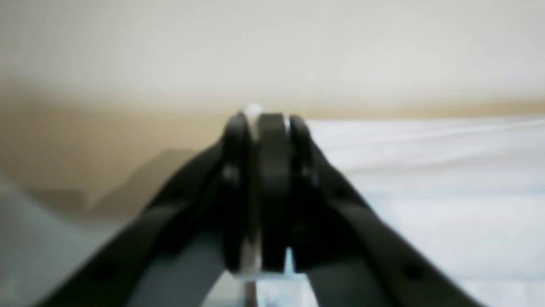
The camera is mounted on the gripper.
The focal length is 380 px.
What's the distance from my viewpoint to pixel 168,263?

70 millimetres.

Compute the depth of pixel 4,28 in camera coordinates.

192 millimetres.

Pixel 428,233 from pixel 4,28, distance?

244 millimetres.

What distance is pixel 196,99 from the camera at?

195 millimetres.

